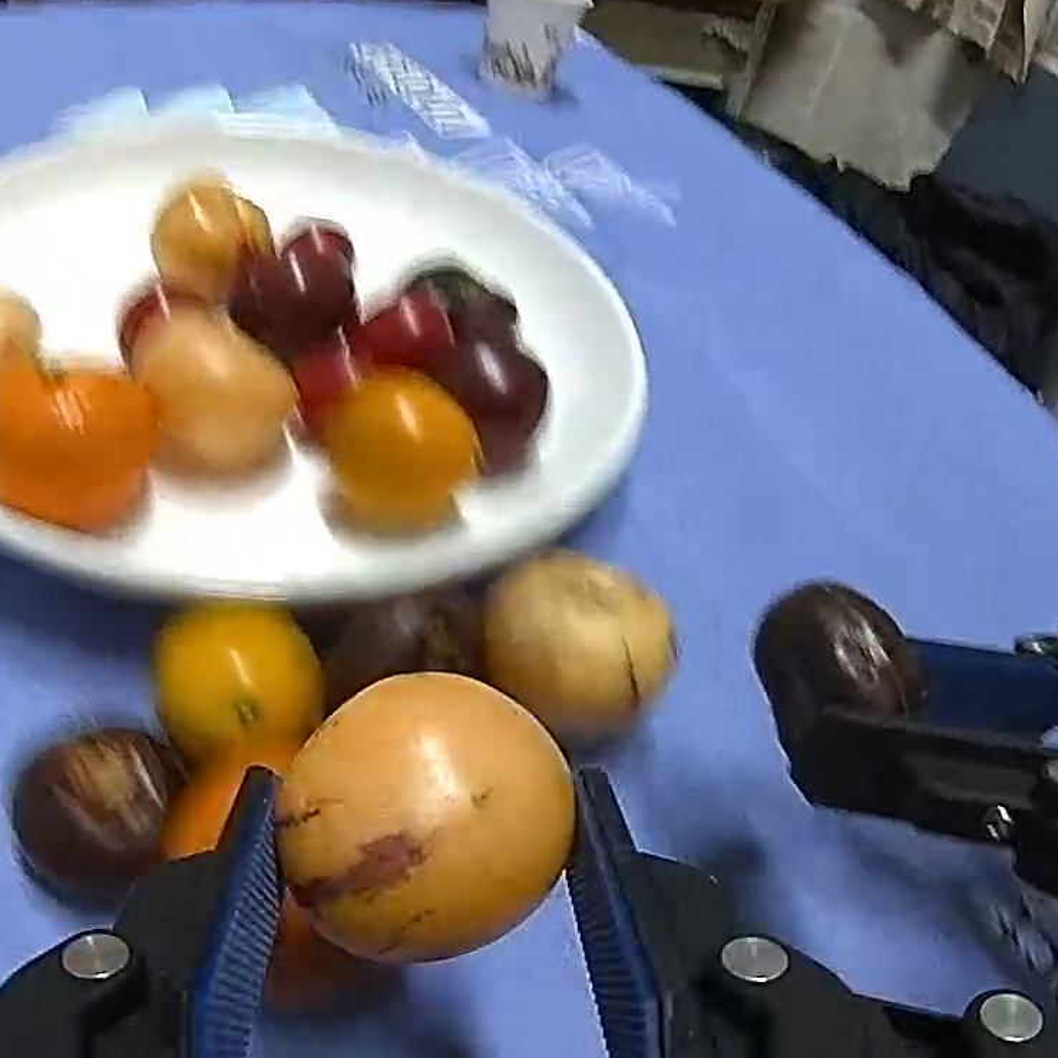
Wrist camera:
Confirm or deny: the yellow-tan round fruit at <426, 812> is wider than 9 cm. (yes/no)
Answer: no
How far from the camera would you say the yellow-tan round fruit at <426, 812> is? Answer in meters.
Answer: I'd say 0.101 m.
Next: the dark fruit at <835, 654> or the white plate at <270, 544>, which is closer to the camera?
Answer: The dark fruit is nearer.
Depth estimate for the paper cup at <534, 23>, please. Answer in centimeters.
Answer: Approximately 50.5 cm.
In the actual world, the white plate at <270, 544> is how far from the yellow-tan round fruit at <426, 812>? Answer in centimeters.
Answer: Estimated: 13.9 cm.
